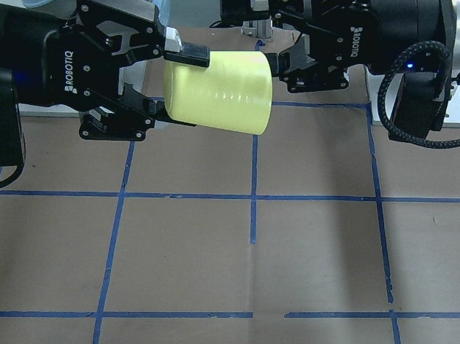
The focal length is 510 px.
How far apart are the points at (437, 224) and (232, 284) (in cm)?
39.8
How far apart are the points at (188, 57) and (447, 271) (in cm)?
64.1
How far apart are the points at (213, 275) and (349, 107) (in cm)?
47.9
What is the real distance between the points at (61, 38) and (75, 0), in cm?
60.7
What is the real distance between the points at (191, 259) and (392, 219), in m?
0.380
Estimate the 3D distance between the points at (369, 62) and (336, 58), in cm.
2.9
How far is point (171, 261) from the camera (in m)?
0.900
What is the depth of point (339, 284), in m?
0.884
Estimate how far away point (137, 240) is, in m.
0.911
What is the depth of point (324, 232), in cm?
94.0
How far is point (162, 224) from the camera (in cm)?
93.6
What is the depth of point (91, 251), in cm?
90.0
